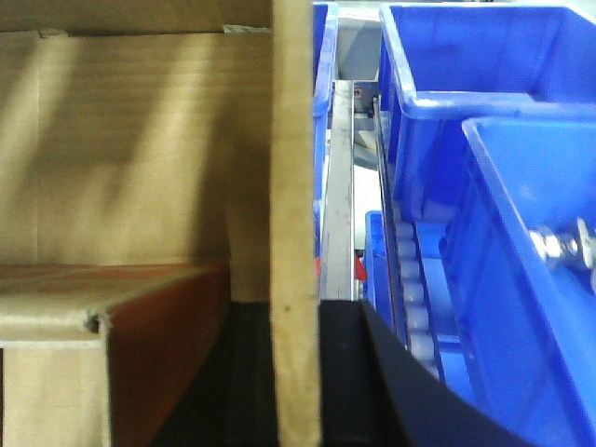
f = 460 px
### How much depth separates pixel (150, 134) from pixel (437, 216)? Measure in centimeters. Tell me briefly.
Around 32.7 cm, I think.

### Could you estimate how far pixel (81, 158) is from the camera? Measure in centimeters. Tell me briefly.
26.5 cm.

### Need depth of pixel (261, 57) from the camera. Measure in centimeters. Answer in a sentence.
The depth is 26.0 cm.

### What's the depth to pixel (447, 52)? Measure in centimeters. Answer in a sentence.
I'd estimate 86.1 cm.

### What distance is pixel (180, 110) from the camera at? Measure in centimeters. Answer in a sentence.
Pixel (180, 110) sits about 26.3 cm away.

